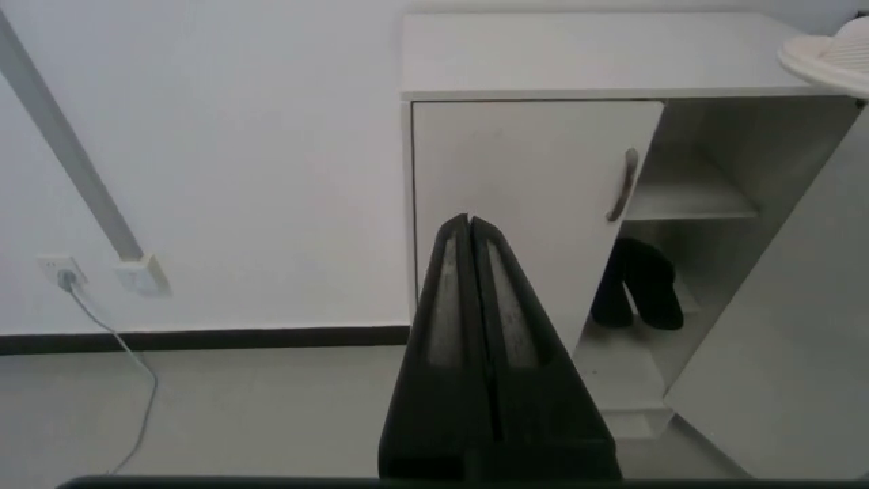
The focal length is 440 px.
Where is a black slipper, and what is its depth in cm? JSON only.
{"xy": [649, 272], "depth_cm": 73.4}
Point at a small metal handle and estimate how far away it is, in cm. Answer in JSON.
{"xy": [632, 156], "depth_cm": 42.2}
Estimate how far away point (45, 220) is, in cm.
76.8
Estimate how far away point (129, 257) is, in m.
0.81
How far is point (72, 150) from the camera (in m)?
0.67
